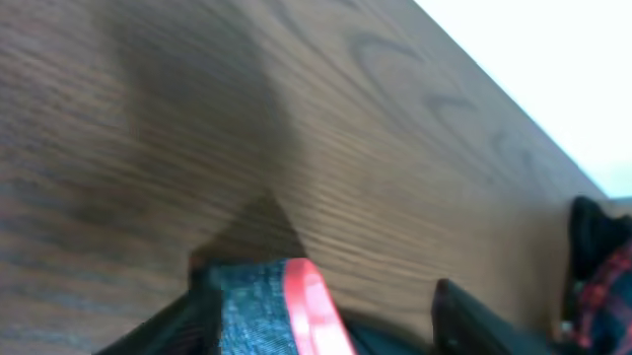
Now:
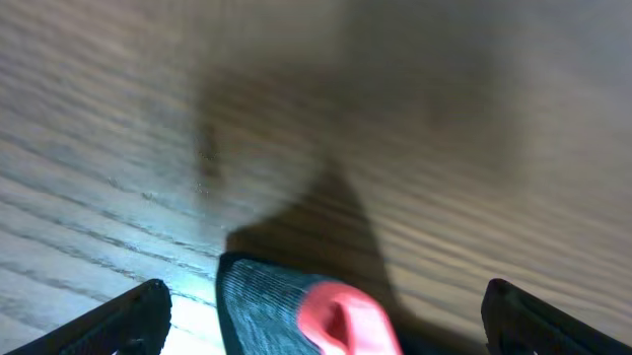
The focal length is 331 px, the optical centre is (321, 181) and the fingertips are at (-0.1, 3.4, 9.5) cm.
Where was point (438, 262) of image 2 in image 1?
[343, 259]
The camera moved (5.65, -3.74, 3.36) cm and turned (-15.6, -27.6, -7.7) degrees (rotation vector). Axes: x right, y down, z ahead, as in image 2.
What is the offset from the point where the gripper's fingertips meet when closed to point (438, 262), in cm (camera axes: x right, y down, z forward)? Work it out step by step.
In image 1: (343, 259)
Lens distortion: small
Without the rotation = (343, 259) rotated by (15.6, 27.6, 7.7) degrees = (513, 185)
Shift in y = 185 - 262 = -77 px
Pixels from centre = 185 - 181 = 4 px
Depth = (focal length * move down - pixels from centre * move ahead) / shift = (331 * (-3.74) - 4 * 3.36) / (-77) = (-1237.94 - 13.44) / (-77) = -1251.38 / (-77) = 16.3 cm
Right of the camera = (x - centre x) * depth / focal length = (438 - 321) * 16.3 / 331 = 5.8 cm
Down from the camera = (y - centre y) * depth / focal length = (262 - 181) * 16.3 / 331 = 4.0 cm
Offset = (right, down, depth) - fingertips = (5.8, 4.0, 16.3) - (-0.1, 3.4, 9.5) = (5.9, 0.6, 6.8) cm
Between the fingers? no
